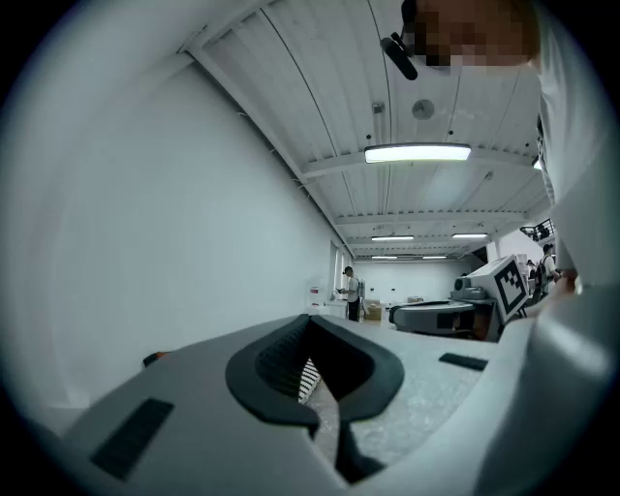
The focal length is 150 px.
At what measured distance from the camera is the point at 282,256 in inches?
73.34

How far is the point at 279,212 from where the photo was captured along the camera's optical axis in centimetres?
180.6

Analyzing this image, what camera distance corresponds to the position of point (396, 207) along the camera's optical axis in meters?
3.010

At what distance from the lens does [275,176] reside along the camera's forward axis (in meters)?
1.704

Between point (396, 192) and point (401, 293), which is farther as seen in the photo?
point (401, 293)

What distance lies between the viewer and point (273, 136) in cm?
135.5

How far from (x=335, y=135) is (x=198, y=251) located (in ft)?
6.184

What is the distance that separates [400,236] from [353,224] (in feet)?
5.071

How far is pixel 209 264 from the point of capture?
96.1cm

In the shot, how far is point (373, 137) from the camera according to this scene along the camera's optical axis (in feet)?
4.811

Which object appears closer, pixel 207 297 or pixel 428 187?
pixel 207 297

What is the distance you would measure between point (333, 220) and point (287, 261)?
2116 millimetres

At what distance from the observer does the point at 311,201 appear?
8.907ft

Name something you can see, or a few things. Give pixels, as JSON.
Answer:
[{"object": "distant person", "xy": [349, 290]}]

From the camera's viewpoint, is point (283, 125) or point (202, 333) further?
point (283, 125)

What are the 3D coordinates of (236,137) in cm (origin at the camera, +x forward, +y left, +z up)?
(108.7, 68.7, 101.4)

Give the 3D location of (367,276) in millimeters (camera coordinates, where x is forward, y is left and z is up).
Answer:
(4560, -1868, -1013)

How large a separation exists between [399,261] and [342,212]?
2.637 m
